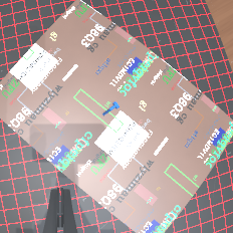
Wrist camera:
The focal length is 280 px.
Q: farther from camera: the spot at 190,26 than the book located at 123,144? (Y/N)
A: Y
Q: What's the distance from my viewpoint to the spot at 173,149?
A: 0.281 m
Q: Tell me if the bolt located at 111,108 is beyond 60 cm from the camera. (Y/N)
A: N
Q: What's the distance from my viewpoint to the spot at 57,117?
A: 0.271 m
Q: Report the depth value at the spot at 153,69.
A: 0.291 m
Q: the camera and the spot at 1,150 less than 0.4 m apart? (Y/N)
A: Y
